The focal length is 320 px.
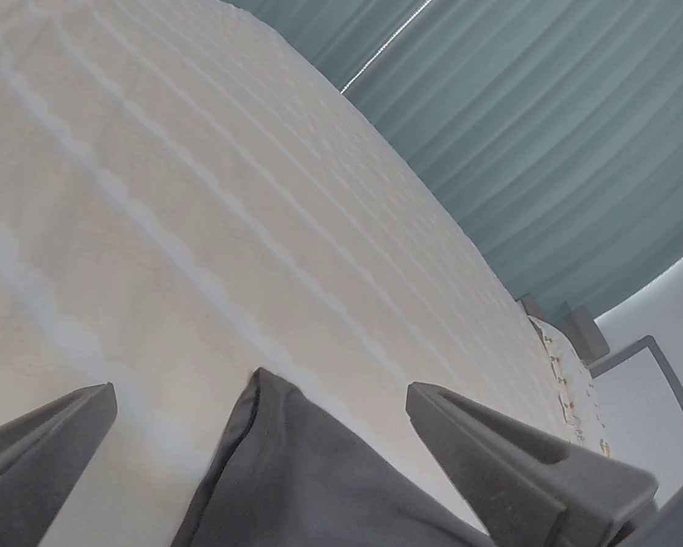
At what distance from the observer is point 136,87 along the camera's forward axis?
0.672 feet

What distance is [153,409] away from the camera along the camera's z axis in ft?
0.38

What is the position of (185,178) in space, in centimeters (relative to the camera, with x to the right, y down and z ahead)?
(-10.9, -6.7, 19.9)

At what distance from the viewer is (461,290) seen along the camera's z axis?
625mm

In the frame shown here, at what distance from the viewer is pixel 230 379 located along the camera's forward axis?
0.507 ft

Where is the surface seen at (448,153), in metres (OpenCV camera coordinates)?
(0.475, -0.496, 1.313)

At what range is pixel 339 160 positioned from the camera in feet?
1.59

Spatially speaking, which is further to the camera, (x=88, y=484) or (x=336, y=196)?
(x=336, y=196)

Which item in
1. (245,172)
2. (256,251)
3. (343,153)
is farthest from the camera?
(343,153)

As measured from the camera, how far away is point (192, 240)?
0.18 meters

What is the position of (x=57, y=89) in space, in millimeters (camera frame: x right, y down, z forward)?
(-188, -125, 137)

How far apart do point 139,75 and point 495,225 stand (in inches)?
59.45

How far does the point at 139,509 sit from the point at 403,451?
19.3 cm

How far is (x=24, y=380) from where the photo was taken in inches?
3.05

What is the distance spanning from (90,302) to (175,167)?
12.5 centimetres

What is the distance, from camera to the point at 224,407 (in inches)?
5.67

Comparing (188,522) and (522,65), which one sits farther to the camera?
(522,65)

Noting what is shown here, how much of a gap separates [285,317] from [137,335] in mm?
101

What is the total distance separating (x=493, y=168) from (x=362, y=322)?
1.30 metres

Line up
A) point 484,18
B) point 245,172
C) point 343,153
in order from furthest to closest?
point 484,18, point 343,153, point 245,172

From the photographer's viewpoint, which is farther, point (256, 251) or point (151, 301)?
point (256, 251)

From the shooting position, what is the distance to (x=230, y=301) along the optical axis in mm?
180

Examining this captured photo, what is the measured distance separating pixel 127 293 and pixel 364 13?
141.9cm
